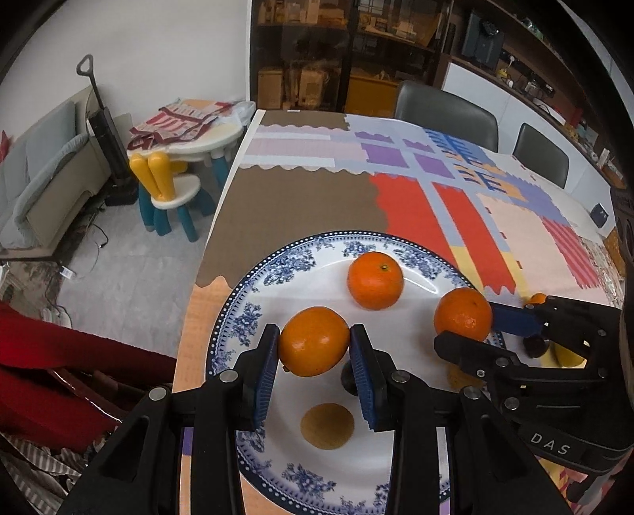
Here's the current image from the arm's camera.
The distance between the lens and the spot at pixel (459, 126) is 19.3 in.
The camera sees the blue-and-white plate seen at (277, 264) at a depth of 7.1 in.
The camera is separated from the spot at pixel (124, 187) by 49.3 in.
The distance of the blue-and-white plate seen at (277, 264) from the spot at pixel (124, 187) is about 70.2 in.
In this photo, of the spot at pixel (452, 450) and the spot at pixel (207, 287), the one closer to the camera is the spot at pixel (452, 450).
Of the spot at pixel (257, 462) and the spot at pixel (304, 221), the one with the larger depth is the spot at pixel (304, 221).
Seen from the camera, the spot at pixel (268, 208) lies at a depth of 9.3 in.
